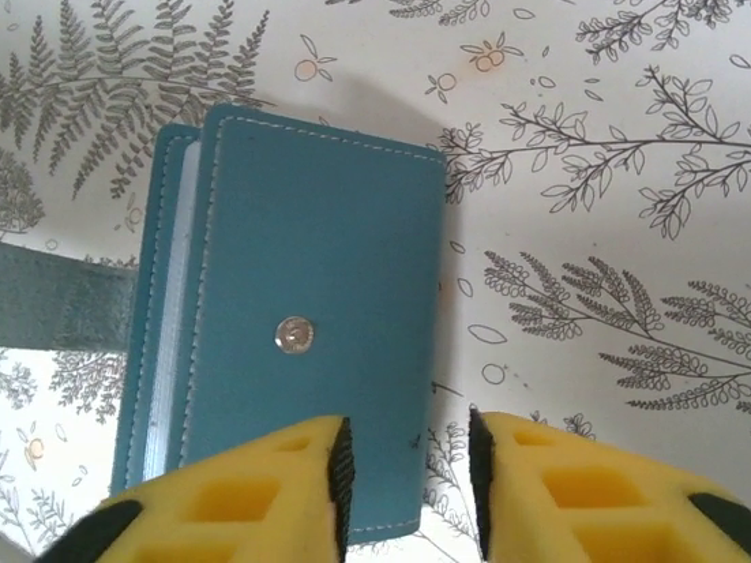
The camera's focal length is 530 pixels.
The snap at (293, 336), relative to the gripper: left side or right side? Left.
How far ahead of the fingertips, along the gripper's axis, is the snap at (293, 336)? Approximately 37 millimetres.
